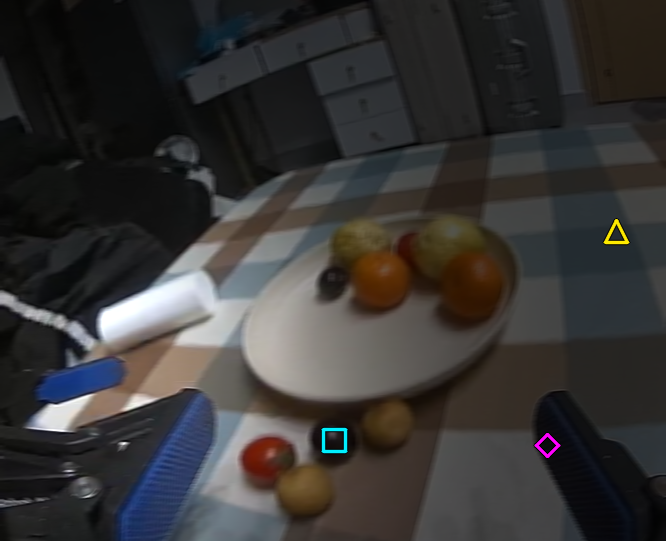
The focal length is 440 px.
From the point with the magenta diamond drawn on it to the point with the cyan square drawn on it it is 142 mm.
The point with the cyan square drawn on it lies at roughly 220 mm from the camera.
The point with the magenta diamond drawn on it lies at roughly 97 mm from the camera.
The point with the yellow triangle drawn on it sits 302 mm from the camera.
